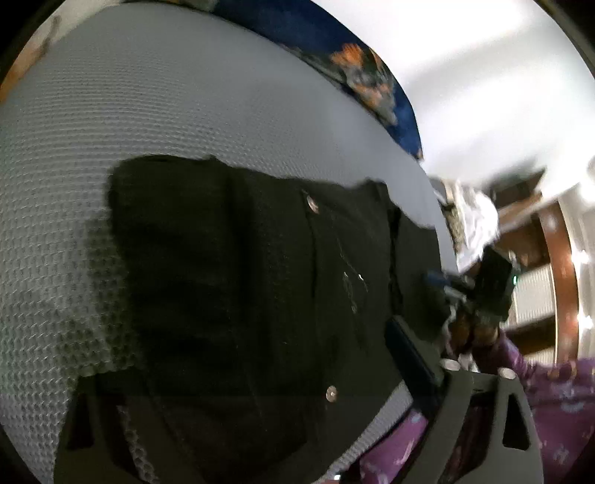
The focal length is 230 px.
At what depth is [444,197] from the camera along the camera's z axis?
3.580 ft

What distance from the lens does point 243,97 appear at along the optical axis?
0.614ft

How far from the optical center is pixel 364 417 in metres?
0.158

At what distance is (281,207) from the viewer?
11.5cm

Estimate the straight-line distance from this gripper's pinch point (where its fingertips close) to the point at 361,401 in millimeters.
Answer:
105

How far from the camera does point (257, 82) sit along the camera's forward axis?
212mm

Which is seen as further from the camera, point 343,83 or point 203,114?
point 343,83

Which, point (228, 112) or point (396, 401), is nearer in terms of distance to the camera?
point (228, 112)

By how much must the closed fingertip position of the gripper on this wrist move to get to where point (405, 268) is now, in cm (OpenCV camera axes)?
(14.3, -1.2, 15.0)

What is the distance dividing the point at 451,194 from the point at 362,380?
1.385 m

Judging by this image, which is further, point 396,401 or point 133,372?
point 396,401

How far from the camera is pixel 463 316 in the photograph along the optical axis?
1.035 feet

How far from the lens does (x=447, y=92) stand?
19.83 inches

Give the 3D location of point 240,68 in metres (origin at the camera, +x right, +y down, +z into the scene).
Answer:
(-0.067, -0.214, 0.198)

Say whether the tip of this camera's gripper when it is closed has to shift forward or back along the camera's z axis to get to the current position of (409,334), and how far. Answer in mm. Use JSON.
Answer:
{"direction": "back", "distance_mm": 48}

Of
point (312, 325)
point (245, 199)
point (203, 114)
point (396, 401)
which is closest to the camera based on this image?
point (245, 199)

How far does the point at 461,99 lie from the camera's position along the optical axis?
20.32 inches

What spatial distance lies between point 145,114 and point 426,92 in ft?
2.573

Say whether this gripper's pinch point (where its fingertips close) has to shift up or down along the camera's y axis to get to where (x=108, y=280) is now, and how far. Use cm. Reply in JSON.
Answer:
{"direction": "up", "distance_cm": 2.1}

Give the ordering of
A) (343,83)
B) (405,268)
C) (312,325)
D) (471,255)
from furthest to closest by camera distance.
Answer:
(471,255), (343,83), (405,268), (312,325)

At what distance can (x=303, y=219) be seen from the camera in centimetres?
12.8

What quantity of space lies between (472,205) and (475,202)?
0.163 feet

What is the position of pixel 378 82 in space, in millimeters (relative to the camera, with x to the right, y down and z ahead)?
(189, -401, 408)

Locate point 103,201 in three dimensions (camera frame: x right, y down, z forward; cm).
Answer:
(-10.2, -2.6, 8.5)

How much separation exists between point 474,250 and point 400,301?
54.91 inches

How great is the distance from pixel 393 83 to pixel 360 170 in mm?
365

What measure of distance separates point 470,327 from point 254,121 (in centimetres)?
46.0
